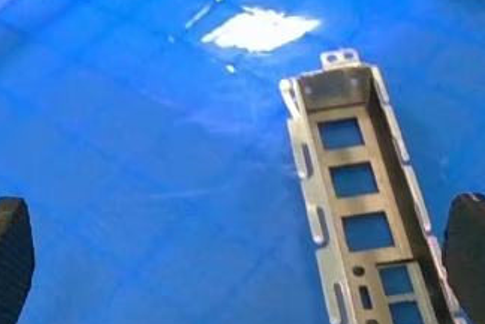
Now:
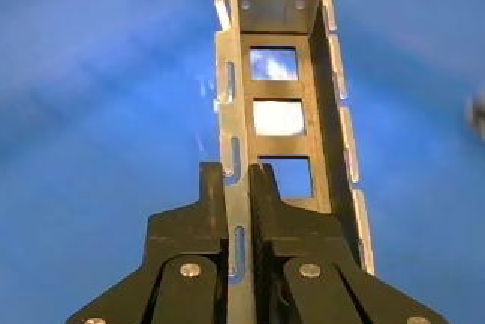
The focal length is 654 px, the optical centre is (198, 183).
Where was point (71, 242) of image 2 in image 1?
[50, 149]
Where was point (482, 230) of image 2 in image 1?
[469, 66]
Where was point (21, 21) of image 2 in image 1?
out of view
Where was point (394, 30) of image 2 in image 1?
out of view
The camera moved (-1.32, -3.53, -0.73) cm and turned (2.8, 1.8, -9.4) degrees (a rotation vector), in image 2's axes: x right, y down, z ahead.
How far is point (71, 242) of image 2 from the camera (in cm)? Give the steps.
In image 1: (50, 149)
Lens distortion: small
Without the rotation = (50, 149) rotated by (-2.8, -1.8, 9.4) degrees = (34, 155)
Parallax in y = 155 - 242 = -87 px
Pixels from centre = 155 - 183 = -28 px
Depth = (focal length * move down - pixels from centre * move ahead) / parallax = (654 * (-3.53) - (-28) * (-0.73)) / (-87) = (-2308.62 - 20.44) / (-87) = -2329.06 / (-87) = 26.8 cm
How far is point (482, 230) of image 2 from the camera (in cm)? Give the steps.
In image 1: (469, 66)
Lens distortion: small
Without the rotation = (469, 66) rotated by (-2.8, -1.8, 9.4) degrees = (456, 143)
Parallax in y = 143 - 230 = -87 px
Pixels from centre = 143 - 183 = -40 px
Depth = (focal length * move down - pixels from centre * move ahead) / parallax = (654 * (-3.53) - (-40) * (-0.73)) / (-87) = (-2308.62 - 29.2) / (-87) = -2337.82 / (-87) = 26.9 cm
